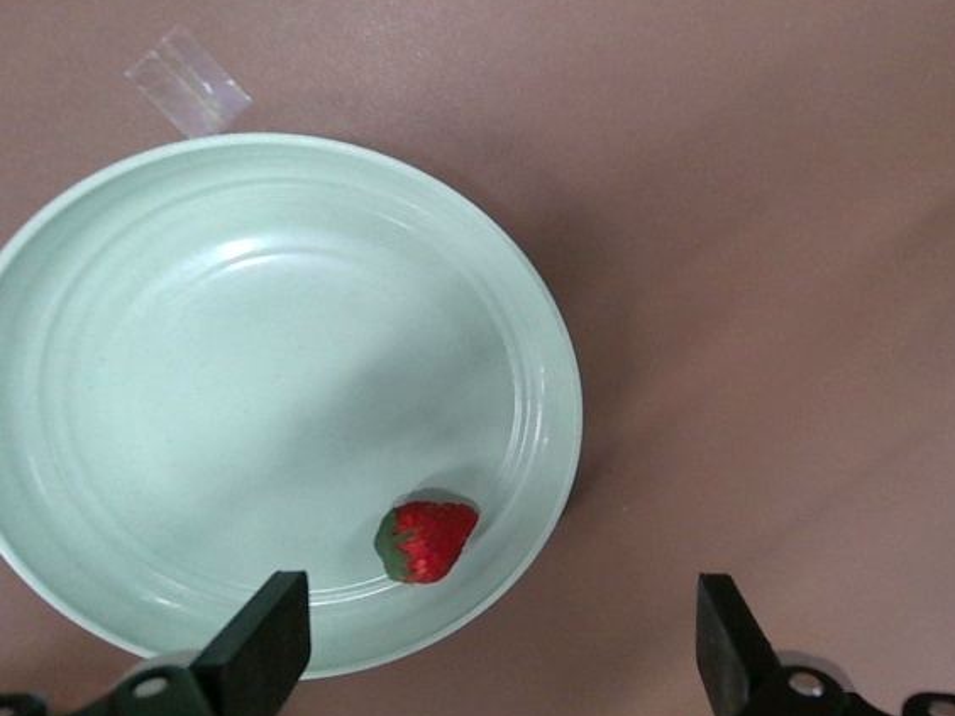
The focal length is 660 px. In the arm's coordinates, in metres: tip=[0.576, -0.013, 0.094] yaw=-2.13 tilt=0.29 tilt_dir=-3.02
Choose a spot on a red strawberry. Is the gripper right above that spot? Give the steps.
Red strawberry: at (419, 542)
Going straight down, the gripper lands at: (474, 428)
Error right in the image ≈ -0.024 m
Error up in the image ≈ -0.034 m
Image right, in the arm's axes = (cos(yaw), sin(yaw)) = (cos(-2.13), sin(-2.13)) = (-0.531, -0.848)
Image up, in the arm's axes = (-sin(yaw), cos(yaw)) = (0.848, -0.531)
Move = error right * image right + error up * image up = -0.024 * (-0.531, -0.848) + (-0.034) * (0.848, -0.531) = (-0.016, 0.038) m
New position = tip + move = (0.576, -0.013) + (-0.016, 0.038) = (0.560, 0.025) m
Length of the move = sqrt((-0.016)^2 + 0.038^2) = 0.041 m
Lined up (within 0.02 m)? 0.041 >= 0.02, so no
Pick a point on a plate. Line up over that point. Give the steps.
Plate: at (273, 339)
Going straight down, the gripper lands at: (474, 428)
Error right in the image ≈ -0.068 m
Error up in the image ≈ 0.041 m
Image right, in the arm's axes = (cos(yaw), sin(yaw)) = (cos(-2.13), sin(-2.13)) = (-0.531, -0.848)
Image up, in the arm's axes = (-sin(yaw), cos(yaw)) = (0.848, -0.531)
Move = error right * image right + error up * image up = -0.068 * (-0.531, -0.848) + 0.041 * (0.848, -0.531) = (0.071, 0.036) m
New position = tip + move = (0.576, -0.013) + (0.071, 0.036) = (0.647, 0.023) m
Length of the move = sqrt(0.071^2 + 0.036^2) = 0.080 m
Lined up before moving (within 0.02 m)? 0.080 >= 0.02, so no
